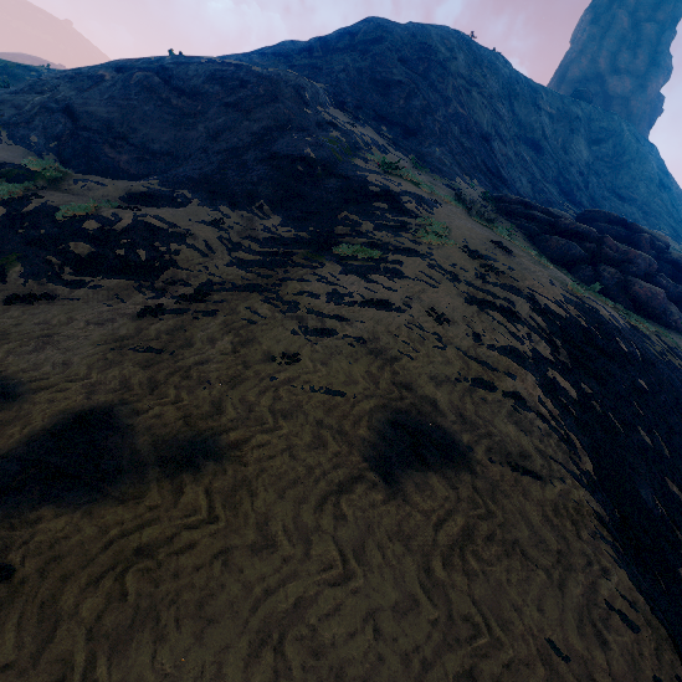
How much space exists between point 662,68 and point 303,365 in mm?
87652

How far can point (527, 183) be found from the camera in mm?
33689

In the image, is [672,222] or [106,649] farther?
[672,222]

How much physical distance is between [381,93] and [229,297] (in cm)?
2628

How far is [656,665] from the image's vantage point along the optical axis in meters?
3.78

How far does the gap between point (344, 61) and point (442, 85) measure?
25.3 ft

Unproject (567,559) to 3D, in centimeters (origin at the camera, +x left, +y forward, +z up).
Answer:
(-259, 444, -250)

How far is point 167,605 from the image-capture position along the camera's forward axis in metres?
3.14

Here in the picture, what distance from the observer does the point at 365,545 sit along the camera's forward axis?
393 centimetres

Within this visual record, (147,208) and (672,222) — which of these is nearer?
(147,208)

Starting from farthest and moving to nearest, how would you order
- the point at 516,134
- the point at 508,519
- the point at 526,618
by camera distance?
the point at 516,134 → the point at 508,519 → the point at 526,618

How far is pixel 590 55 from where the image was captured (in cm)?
6301

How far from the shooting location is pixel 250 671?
9.40 feet

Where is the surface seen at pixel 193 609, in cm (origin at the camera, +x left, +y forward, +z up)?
(116, 314, -212)

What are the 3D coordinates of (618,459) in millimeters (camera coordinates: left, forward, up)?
(-5387, 7534, -2299)

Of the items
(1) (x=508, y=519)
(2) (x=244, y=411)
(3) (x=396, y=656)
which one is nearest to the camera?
(3) (x=396, y=656)

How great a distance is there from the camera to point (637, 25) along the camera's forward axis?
62925mm

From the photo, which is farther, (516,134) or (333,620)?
(516,134)

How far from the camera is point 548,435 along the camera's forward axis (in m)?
6.56

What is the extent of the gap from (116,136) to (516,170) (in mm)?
29131

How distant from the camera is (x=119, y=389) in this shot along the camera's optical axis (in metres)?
5.51

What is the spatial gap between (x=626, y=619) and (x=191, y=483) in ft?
15.7

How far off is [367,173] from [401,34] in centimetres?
2471
